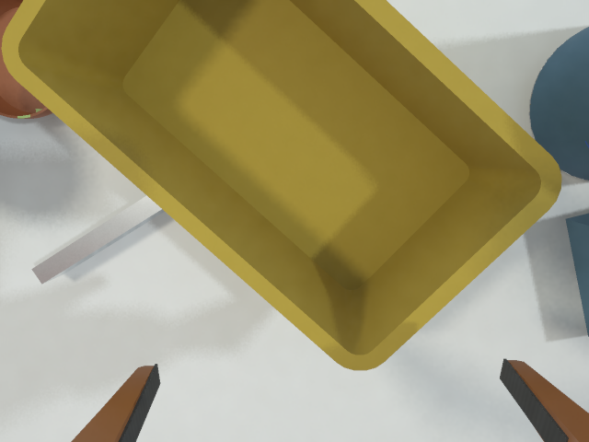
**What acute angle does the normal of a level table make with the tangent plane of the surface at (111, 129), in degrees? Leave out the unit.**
0

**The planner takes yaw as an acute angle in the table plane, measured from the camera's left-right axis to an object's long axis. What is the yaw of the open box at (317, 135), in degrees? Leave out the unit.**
42

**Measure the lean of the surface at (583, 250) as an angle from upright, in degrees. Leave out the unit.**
0

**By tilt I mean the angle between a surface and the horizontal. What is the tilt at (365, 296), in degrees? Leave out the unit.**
90

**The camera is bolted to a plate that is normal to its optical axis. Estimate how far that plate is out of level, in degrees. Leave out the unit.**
12

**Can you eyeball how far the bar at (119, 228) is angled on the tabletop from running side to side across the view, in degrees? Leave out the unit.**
31

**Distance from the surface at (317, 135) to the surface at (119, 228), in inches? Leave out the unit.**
4.1

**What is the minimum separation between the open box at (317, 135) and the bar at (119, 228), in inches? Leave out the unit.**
0.2

